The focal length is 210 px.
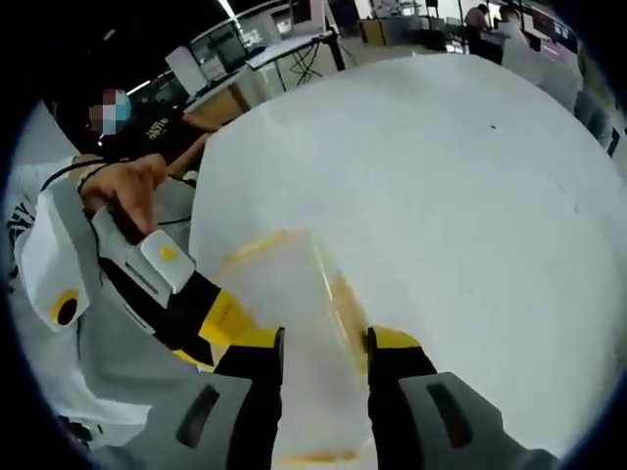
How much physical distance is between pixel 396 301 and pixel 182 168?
2.759 feet

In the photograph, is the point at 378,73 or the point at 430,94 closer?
the point at 430,94

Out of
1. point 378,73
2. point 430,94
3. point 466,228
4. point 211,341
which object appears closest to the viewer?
point 211,341

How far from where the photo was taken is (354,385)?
0.153 m

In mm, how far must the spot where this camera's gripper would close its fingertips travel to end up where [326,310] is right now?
70

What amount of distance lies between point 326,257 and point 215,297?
143 mm

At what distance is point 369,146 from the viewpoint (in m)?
0.287

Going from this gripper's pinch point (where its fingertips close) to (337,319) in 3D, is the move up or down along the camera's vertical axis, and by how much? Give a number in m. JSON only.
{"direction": "down", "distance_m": 0.022}

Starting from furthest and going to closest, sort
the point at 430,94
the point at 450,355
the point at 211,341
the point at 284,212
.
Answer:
1. the point at 430,94
2. the point at 284,212
3. the point at 450,355
4. the point at 211,341

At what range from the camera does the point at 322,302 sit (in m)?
0.201

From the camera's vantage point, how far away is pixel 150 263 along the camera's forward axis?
2.87 inches

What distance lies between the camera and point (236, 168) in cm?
37.3

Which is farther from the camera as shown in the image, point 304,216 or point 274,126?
point 274,126

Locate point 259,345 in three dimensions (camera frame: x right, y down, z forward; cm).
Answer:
(-2.9, 4.9, 8.3)

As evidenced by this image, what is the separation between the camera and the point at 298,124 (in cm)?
38.3

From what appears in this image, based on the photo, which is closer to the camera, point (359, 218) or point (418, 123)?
point (359, 218)

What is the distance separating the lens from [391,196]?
0.769 ft

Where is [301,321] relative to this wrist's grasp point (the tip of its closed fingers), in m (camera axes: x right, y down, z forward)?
(-0.032, 0.029, 0.070)

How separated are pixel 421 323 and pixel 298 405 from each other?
14.4cm

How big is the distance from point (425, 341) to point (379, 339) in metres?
0.097

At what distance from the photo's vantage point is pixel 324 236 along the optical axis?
0.236 meters

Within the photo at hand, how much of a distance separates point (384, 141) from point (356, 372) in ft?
1.002

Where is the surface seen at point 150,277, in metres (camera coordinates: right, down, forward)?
(-0.084, 0.019, 0.075)

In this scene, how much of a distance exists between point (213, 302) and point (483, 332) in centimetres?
21.8

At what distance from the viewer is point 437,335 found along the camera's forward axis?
0.498 ft

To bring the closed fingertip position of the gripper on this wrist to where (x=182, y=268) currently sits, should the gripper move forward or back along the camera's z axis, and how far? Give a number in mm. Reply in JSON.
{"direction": "back", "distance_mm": 41}

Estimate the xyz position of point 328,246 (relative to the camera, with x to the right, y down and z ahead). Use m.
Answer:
(0.008, 0.008, 0.229)
